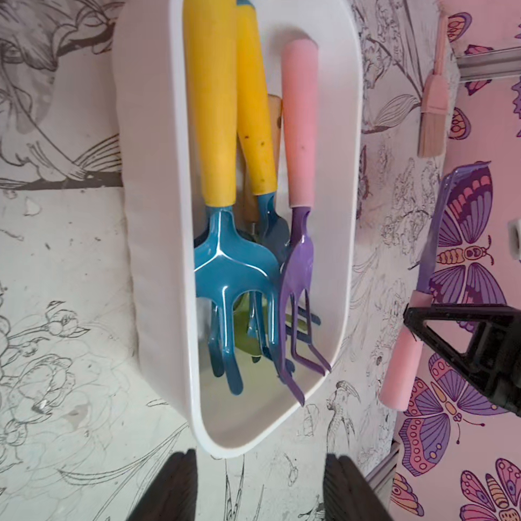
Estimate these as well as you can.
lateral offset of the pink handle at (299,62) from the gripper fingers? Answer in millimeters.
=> Roughly 24 millimeters to the right.
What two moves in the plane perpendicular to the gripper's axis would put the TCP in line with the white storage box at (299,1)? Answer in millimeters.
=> Move the gripper 22 millimeters to the right and 124 millimeters up.
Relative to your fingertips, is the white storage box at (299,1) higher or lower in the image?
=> The white storage box at (299,1) is higher in the image.
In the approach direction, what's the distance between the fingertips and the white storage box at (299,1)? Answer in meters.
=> 0.191 meters more.
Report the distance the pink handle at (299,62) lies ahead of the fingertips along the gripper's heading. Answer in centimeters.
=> Around 20.7 centimeters to go.
